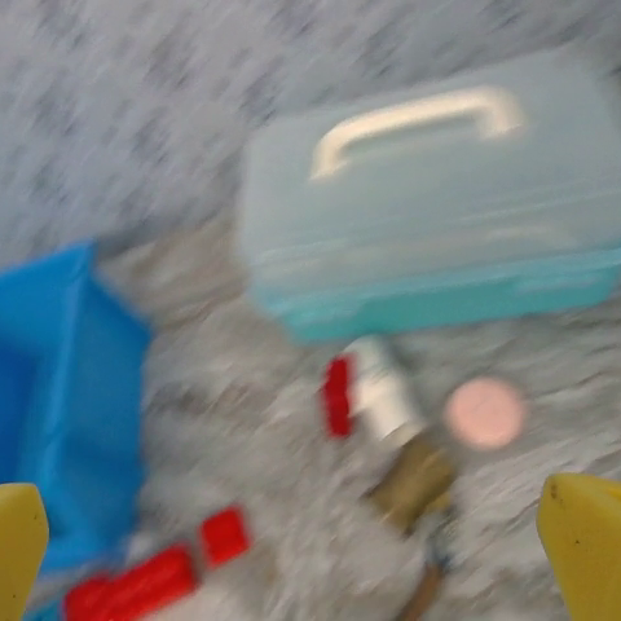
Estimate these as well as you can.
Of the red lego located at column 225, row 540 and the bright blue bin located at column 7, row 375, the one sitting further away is the bright blue bin.
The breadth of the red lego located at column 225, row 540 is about 1.3 inches.
